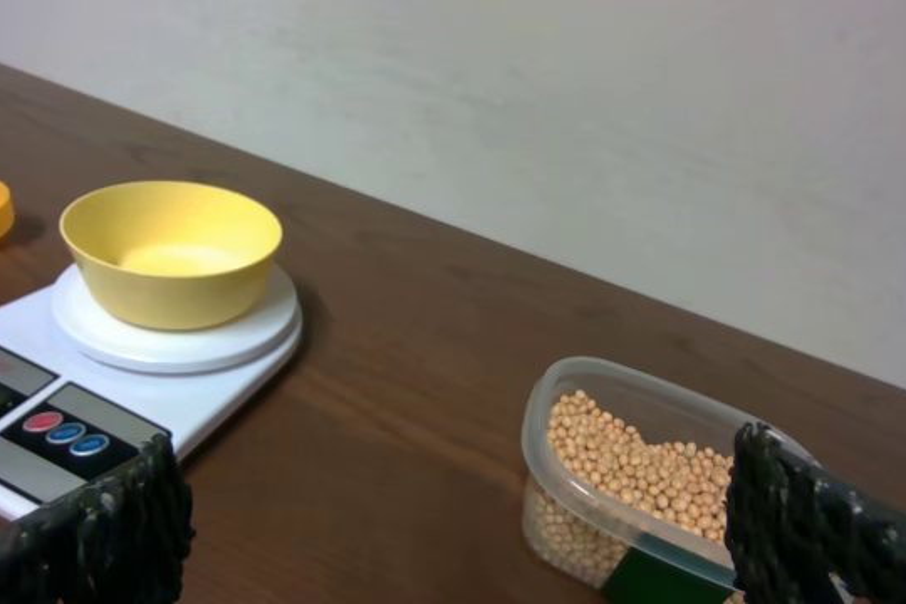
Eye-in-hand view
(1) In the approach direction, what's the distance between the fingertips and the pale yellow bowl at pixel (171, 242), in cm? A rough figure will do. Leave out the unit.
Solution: 27
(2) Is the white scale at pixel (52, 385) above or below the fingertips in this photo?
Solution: above
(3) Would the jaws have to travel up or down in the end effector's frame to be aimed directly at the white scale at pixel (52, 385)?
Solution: down
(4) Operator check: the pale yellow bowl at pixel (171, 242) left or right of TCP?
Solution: left
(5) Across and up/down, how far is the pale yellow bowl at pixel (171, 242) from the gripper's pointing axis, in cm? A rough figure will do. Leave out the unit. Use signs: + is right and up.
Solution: (-18, -4)
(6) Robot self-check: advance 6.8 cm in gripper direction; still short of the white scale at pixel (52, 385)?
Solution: yes
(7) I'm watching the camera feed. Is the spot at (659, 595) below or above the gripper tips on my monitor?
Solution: below
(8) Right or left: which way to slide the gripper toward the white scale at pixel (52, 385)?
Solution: left
